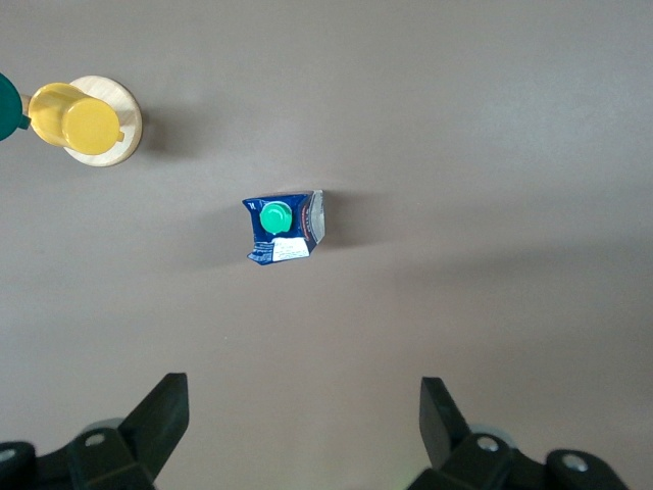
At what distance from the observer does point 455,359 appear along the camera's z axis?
0.636m

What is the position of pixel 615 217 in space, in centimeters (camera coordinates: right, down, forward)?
(42.9, -4.7, 58.8)

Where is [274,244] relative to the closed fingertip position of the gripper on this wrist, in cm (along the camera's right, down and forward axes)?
(-4.7, -6.7, 25.0)

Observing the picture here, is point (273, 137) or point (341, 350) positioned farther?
point (341, 350)

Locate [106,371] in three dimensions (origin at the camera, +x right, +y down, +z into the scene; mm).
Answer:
(-378, 206, 664)

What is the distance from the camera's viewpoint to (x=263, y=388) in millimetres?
658

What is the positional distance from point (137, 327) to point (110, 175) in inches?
9.75

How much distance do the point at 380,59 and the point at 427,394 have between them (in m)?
0.532

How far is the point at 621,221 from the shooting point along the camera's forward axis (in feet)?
1.930

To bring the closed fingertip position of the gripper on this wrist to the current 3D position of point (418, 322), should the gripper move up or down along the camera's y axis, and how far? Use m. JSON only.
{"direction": "down", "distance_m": 0.053}

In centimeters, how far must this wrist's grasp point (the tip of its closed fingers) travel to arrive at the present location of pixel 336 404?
53.1

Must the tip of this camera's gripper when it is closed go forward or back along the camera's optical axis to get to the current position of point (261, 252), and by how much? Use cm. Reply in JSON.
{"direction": "forward", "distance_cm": 25.3}

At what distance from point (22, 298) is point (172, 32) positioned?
1.611ft

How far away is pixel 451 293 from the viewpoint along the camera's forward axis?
2.027 feet

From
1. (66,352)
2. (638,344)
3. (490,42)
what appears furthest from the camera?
(66,352)

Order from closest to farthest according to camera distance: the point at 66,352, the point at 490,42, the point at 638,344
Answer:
1. the point at 490,42
2. the point at 638,344
3. the point at 66,352

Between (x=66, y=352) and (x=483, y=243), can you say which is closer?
(x=483, y=243)

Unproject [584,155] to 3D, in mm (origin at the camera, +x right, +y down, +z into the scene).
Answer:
(373, -137, 575)

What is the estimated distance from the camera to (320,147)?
0.589 metres

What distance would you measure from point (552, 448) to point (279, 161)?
64.8 cm

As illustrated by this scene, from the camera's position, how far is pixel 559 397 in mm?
639

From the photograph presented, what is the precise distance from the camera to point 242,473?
686mm

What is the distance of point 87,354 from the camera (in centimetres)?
66.0

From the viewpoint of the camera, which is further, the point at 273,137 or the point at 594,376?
the point at 594,376

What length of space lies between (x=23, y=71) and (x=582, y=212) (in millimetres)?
860

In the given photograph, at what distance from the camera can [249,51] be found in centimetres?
56.9

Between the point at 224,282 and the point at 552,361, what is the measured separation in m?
0.539
